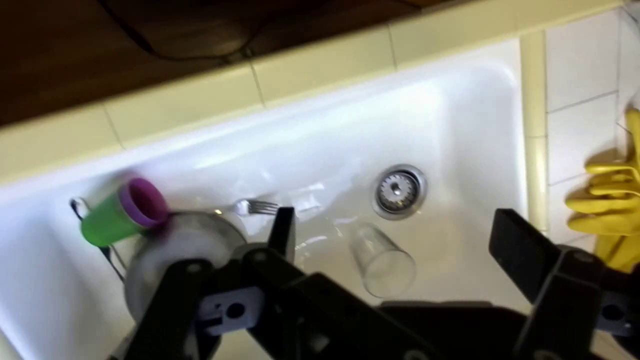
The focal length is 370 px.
extra camera distance the sink at pixel column 325, row 149 compared to the tiled table at pixel column 580, row 135 = 12.5 centimeters
pixel column 36, row 27 z distance from camera = 111.8 centimeters
distance from camera to the yellow glove at pixel column 614, row 220 = 53.2 centimeters
pixel column 479, row 187 depth value = 63.7 centimeters
pixel column 594, row 224 depth (from camera) = 53.7 centimeters
pixel column 91, row 196 range from camera = 56.2 centimeters
pixel column 402, row 199 depth estimate = 69.9 centimeters
pixel column 205, row 34 depth estimate = 122.0 centimeters
